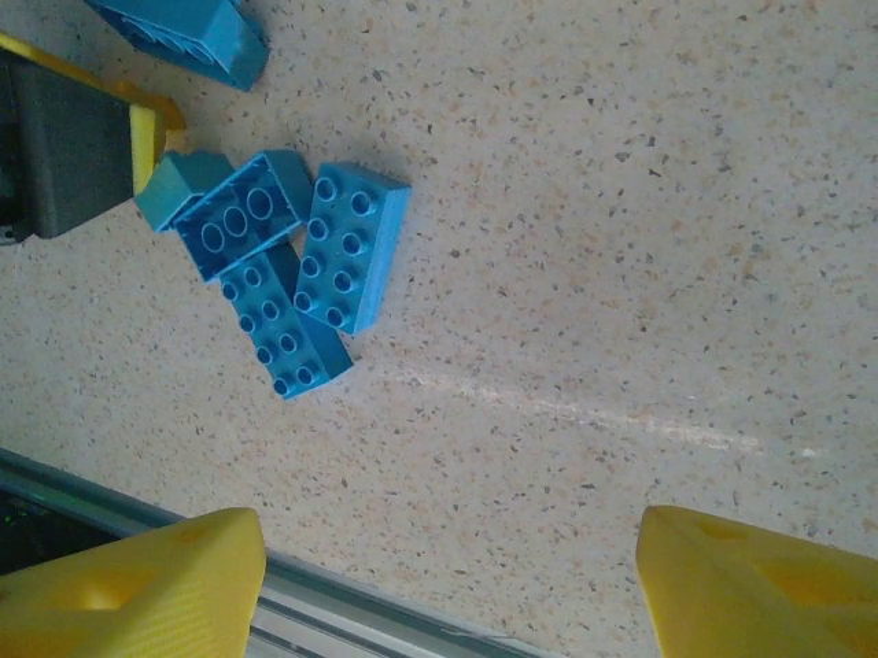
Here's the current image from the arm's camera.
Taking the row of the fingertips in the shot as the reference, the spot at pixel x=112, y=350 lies above it.
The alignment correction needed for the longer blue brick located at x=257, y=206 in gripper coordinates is 7.8 cm left and 2.2 cm up.
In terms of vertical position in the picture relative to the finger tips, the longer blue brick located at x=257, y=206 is further up.
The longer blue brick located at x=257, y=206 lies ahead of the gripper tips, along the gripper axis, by 15.4 cm.
